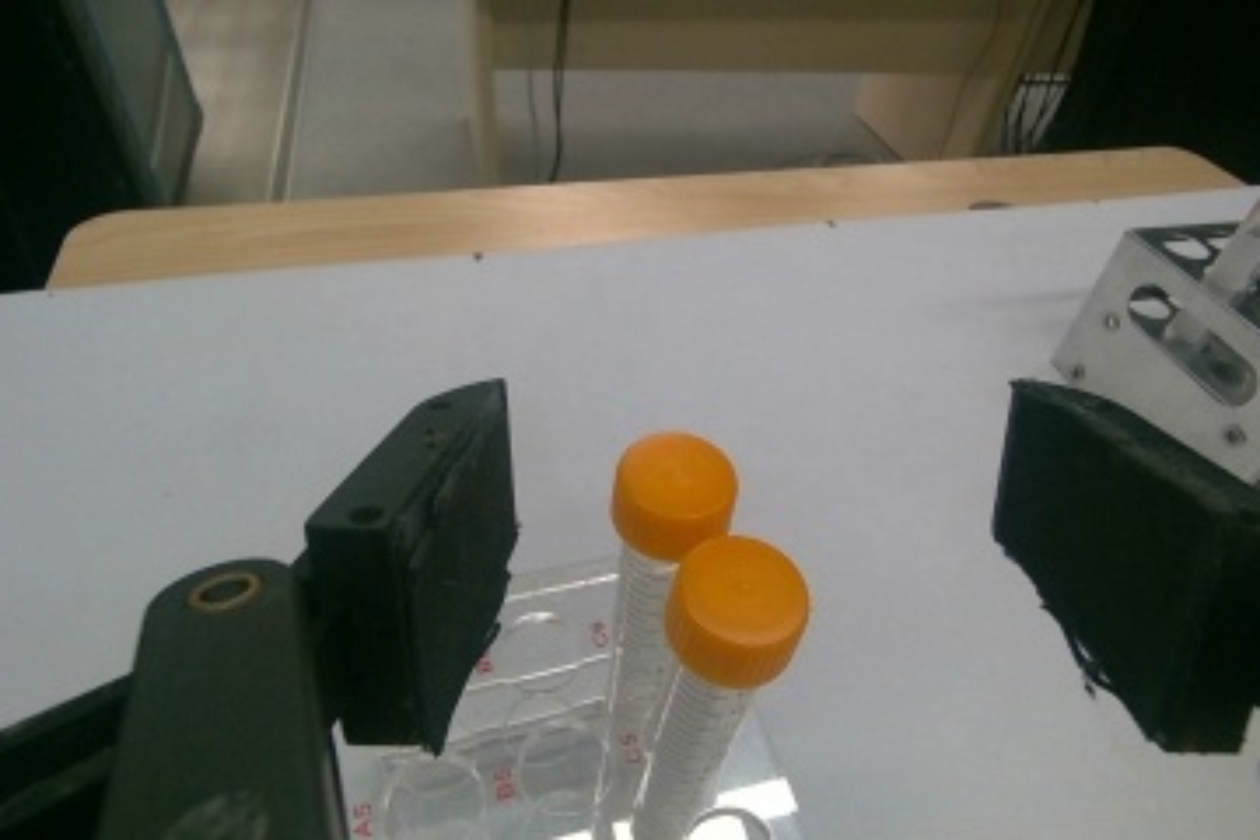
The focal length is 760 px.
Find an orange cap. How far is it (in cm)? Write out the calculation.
Position in the image: (736, 596)
Edge pixels: (714, 680), (759, 543)
Apparent size = √((759 - 714)² + (680 - 543)²) = 144 px
Real size ≈ 2.1 cm
Distance = focal length · real size / apparent size = 760 · 2.1 / 144 = 11.1 cm
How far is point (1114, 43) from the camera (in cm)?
127.9
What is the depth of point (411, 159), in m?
1.833
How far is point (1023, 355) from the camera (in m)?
0.369
